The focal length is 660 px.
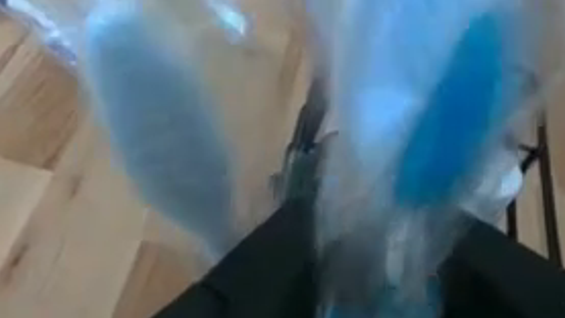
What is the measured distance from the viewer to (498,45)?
0.082 meters

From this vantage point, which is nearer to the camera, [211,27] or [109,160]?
[109,160]

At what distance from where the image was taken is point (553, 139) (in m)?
0.366

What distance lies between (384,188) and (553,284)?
2.5 cm

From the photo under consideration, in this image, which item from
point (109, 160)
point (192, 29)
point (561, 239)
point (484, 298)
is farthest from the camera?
point (192, 29)

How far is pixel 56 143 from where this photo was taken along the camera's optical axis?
0.940 ft

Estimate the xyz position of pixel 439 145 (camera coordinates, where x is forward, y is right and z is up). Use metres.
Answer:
(0.086, 0.021, 0.002)

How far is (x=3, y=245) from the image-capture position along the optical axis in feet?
0.823

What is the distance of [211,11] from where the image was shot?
14.43 inches

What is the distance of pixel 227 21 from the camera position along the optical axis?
0.365 m

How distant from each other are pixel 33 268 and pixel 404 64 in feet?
0.659

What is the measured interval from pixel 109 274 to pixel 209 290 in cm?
19.0

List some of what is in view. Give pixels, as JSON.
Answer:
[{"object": "clear-wrapped blue toothbrush", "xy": [398, 98]}]

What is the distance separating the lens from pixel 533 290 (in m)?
0.072

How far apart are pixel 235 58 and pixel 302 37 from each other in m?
0.047

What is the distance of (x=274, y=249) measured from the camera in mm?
85

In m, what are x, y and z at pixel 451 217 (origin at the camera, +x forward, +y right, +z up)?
(0.091, 0.023, -0.008)

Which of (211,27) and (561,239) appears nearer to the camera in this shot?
(561,239)
